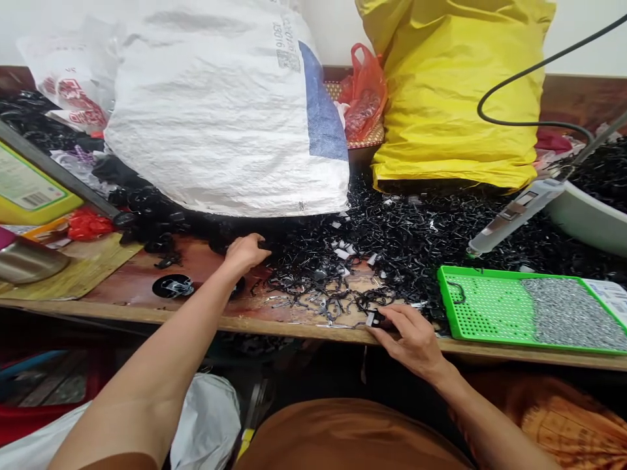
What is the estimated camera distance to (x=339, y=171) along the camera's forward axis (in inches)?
15.81

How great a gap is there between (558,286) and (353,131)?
1.887 ft

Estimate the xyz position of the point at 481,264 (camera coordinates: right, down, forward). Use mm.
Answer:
(314, 73, 353)

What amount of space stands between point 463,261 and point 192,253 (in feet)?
1.776

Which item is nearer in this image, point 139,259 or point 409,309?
point 409,309

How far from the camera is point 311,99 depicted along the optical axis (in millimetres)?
365

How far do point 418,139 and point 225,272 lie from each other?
526 millimetres

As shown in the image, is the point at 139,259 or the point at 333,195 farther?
the point at 139,259

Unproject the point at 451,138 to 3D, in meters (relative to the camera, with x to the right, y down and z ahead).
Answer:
(0.298, -0.277, 0.407)

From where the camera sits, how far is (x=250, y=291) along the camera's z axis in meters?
0.381

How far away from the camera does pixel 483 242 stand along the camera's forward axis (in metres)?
0.290

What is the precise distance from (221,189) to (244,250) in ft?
0.458

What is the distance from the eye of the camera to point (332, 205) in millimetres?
375

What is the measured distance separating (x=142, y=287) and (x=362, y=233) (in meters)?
0.419

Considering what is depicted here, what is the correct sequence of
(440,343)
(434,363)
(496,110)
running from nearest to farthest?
(434,363)
(440,343)
(496,110)

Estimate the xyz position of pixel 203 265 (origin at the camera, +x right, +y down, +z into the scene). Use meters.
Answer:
(-0.214, 0.080, 0.445)

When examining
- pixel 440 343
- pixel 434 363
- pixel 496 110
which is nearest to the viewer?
pixel 434 363

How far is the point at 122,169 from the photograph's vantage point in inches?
19.54

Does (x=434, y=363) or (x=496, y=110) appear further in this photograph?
(x=496, y=110)

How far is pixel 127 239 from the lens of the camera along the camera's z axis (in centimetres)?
48.3

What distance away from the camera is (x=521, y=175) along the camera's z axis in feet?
1.189

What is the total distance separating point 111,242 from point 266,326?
0.409m

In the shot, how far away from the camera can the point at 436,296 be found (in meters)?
0.325
